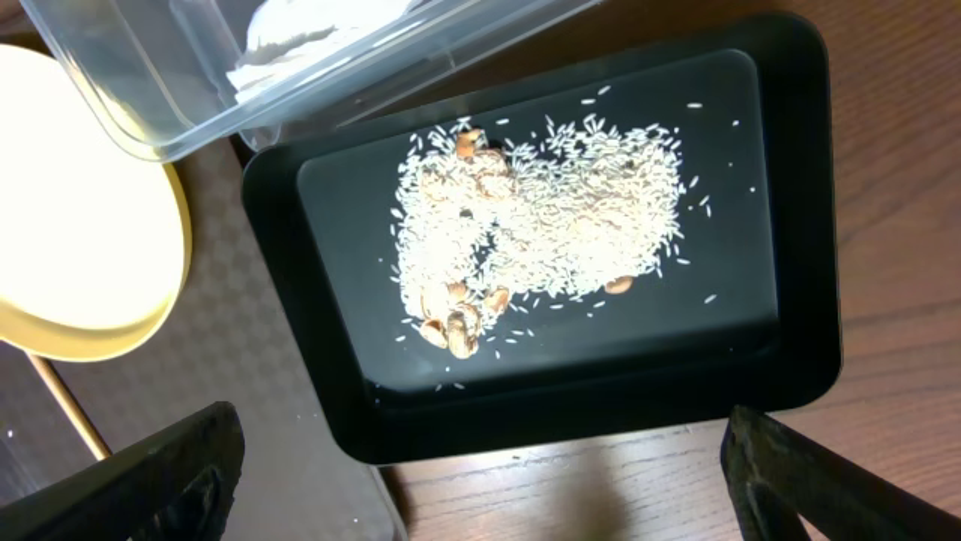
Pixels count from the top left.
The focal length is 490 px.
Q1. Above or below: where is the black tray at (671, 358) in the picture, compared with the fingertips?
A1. The black tray at (671, 358) appears above the fingertips in the picture.

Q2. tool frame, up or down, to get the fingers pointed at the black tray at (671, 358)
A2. You'd move down.

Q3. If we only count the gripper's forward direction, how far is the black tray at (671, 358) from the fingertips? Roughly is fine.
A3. Roughly 7 inches.

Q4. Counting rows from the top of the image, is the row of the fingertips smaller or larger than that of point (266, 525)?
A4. The row number is smaller for the fingertips.

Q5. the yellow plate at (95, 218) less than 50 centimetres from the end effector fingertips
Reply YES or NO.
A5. YES.

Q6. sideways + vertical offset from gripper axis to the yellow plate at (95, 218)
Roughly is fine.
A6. Left by 9 inches; down by 1 inch.

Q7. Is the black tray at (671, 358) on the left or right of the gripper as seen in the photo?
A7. Right.

